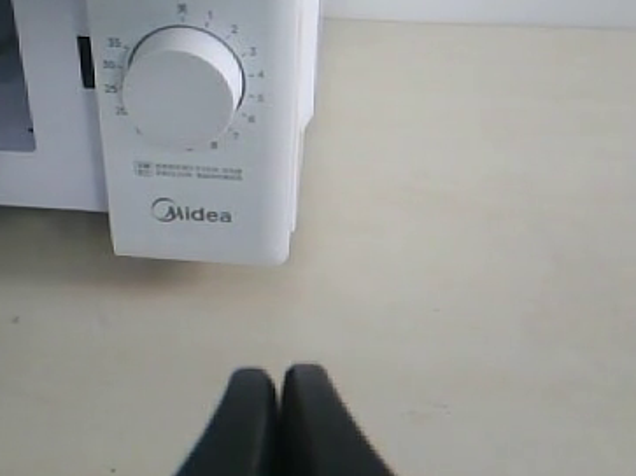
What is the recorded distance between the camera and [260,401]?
104 millimetres

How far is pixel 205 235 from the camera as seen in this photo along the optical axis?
385 mm

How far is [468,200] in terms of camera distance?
48.9 centimetres

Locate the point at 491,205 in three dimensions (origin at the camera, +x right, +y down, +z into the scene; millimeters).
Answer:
(96, -18, 485)

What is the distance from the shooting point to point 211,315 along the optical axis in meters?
0.401

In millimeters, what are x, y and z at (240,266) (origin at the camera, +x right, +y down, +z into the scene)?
(-38, 14, 430)

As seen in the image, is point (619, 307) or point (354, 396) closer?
point (354, 396)

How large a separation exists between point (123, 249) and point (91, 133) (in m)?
0.054

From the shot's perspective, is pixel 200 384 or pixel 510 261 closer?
pixel 200 384

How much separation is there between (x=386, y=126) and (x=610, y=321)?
200mm

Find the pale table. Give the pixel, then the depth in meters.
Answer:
(566, 252), 0.454 meters

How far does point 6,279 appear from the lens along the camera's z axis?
413 mm

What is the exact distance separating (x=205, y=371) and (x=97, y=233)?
11.6 cm

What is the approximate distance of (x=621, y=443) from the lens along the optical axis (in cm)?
35.4

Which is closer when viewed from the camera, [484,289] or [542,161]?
[484,289]

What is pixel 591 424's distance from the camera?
361 mm

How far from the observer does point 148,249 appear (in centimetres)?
39.1

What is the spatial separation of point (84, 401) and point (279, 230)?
110 mm
